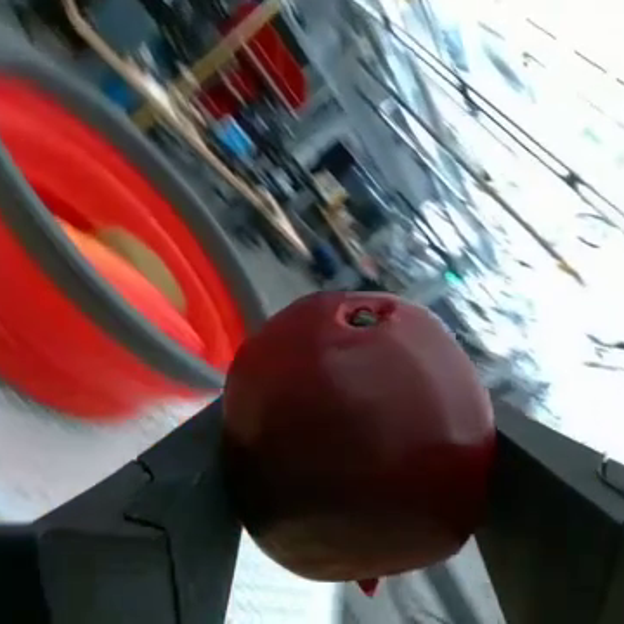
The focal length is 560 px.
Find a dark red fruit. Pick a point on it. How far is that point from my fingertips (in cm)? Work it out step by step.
Where the fingertips would meet: pixel (346, 410), depth ~ 10.9 cm
Dark red fruit: pixel (361, 432), depth ~ 7.6 cm
Forward = object depth - fingertip depth = 7.6 - 10.9 = -3.3 cm
Right of the fingertips ~ -0.1 cm
Down from the fingertips ~ -0.2 cm
Distance = sqrt(forward**2 + right**2 + down**2) = sqrt((-3.3)**2 + (-0.1)**2 + (-0.2)**2) = 3.3 cm
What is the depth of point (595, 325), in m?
4.22
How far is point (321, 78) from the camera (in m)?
5.30
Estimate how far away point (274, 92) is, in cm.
511.4
